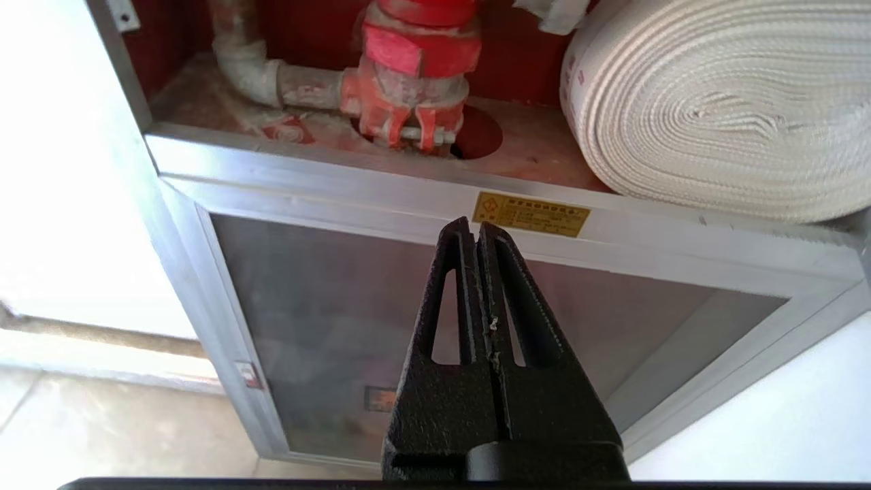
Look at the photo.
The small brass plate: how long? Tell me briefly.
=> 96 mm or so.
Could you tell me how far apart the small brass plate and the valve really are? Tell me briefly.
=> Straight line: 152 mm.
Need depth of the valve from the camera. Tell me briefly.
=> The camera is 329 mm from the valve.
